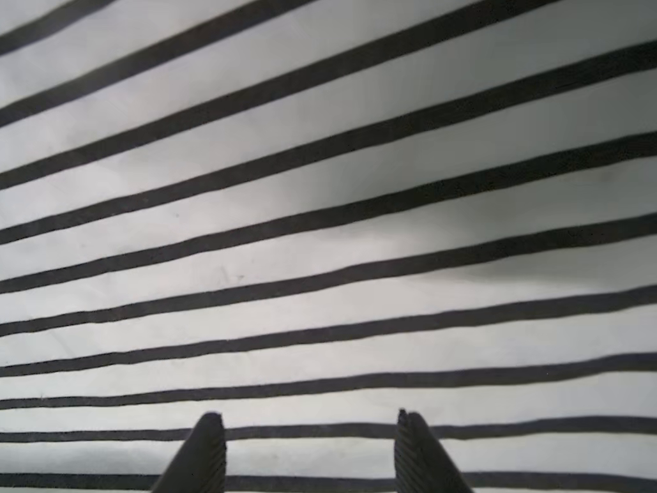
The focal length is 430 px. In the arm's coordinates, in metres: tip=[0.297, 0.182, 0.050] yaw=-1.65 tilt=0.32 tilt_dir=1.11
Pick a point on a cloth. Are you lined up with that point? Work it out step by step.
Cloth: pixel (301, 124)
Going straight down, the gripper lands at: (342, 318)
Gap right in the picture ≈ -0.012 m
Gap up in the picture ≈ 0.056 m
Picture right, in the arm's axes = (cos(yaw), sin(yaw)) = (cos(-1.65), sin(-1.65)) = (-0.079, -0.997)
Picture up, in the arm's axes = (-sin(yaw), cos(yaw)) = (0.997, -0.079)
Move = gap right × picture right + gap up × picture up = -0.012 × (-0.079, -0.997) + 0.056 × (0.997, -0.079) = (0.057, 0.008) m
New position = tip + move = (0.297, 0.182) + (0.057, 0.008) = (0.354, 0.190) m
Distance to move = √(0.057² + 0.008²) = 0.058 m
Lined up (within 0.02 m)? 0.058 ≥ 0.02, so no
